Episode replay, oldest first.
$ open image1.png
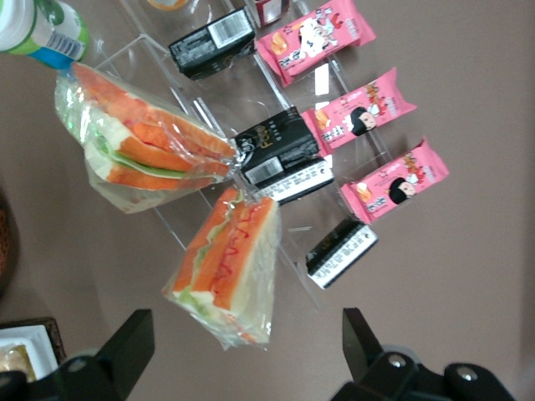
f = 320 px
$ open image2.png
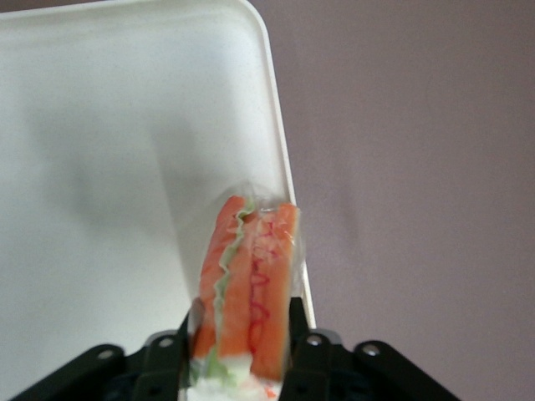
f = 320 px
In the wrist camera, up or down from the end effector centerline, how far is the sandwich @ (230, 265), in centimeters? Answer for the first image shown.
I'd say 0.5 cm up.
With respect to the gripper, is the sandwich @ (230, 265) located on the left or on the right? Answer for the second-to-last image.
Left, I think.
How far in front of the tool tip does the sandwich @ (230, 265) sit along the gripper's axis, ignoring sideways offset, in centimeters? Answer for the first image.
I'd say 5.3 cm.
